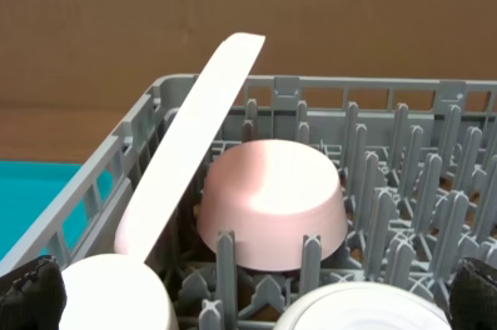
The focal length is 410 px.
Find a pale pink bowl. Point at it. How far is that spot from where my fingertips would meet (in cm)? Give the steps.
Where the fingertips would meet: pixel (254, 278), depth ≈ 9.5 cm
Pale pink bowl: pixel (272, 200), depth ≈ 27.0 cm
Ahead = object depth - fingertip depth = 27.0 - 9.5 = 17.5 cm
Right of the fingertips ≈ 1.1 cm
Down from the fingertips ≈ 1.2 cm
Distance = √(ahead² + right² + down²) = √(17.5² + 1.1² + 1.2²) = 17.6 cm
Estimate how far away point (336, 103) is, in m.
0.494
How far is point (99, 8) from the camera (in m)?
0.580
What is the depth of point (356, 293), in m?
0.192
